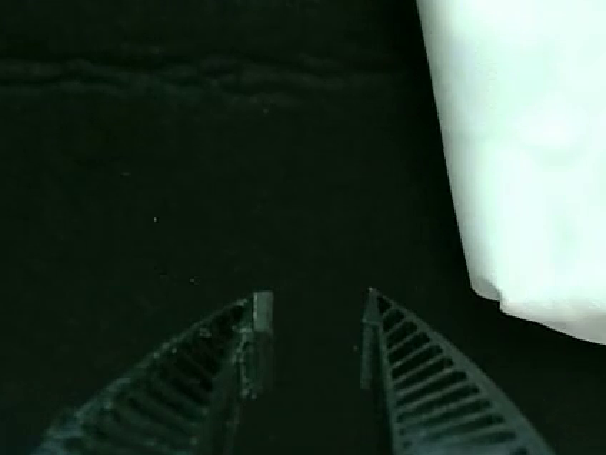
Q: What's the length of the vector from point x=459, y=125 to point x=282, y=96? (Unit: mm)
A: 60mm
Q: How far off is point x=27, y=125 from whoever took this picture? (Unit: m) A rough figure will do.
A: 0.21m
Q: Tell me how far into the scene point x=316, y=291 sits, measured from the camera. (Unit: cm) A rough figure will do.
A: 22cm
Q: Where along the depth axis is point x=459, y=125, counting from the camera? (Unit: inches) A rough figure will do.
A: 7in
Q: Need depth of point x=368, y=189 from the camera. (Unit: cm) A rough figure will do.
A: 21cm
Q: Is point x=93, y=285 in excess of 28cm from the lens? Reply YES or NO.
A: NO
